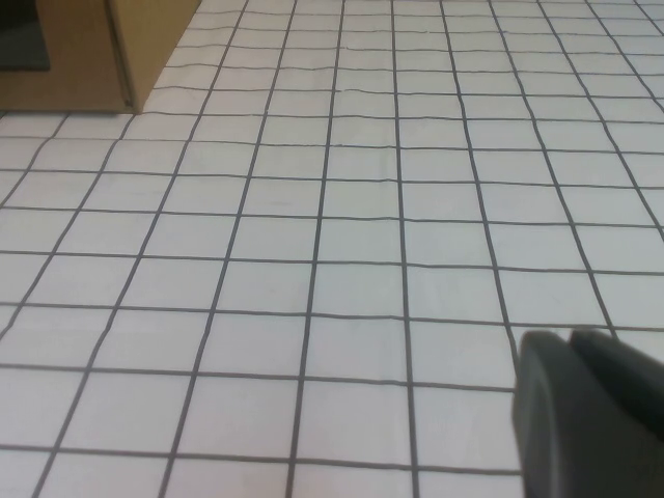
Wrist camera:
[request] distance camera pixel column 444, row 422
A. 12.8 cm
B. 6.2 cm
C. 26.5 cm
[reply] C. 26.5 cm
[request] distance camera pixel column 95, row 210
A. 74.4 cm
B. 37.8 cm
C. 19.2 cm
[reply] B. 37.8 cm
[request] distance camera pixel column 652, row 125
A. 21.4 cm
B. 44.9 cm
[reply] B. 44.9 cm
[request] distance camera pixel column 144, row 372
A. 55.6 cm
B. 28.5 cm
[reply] B. 28.5 cm
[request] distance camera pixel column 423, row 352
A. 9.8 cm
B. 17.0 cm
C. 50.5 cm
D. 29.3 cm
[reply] D. 29.3 cm
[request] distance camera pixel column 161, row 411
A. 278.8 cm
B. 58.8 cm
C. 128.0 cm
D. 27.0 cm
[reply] D. 27.0 cm
